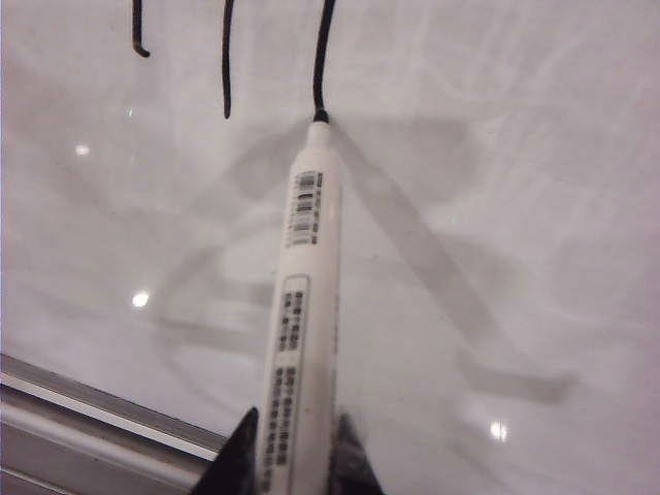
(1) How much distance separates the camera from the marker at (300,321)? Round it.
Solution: 10 cm.
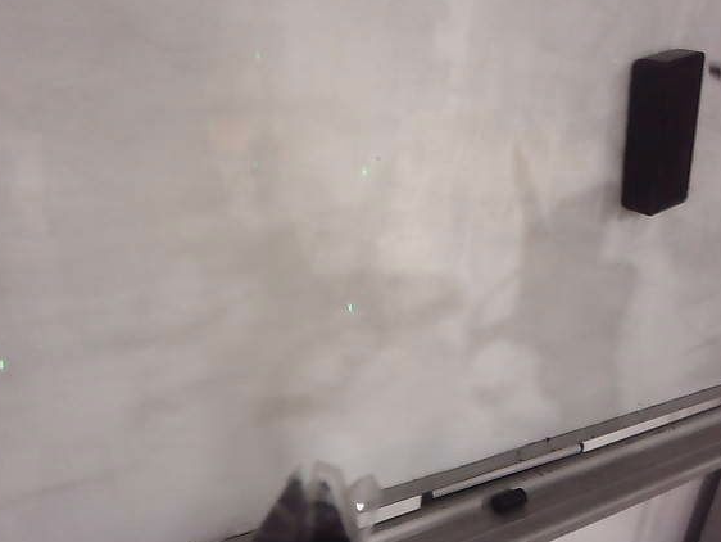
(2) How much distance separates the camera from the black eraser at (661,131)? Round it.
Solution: 45 cm.
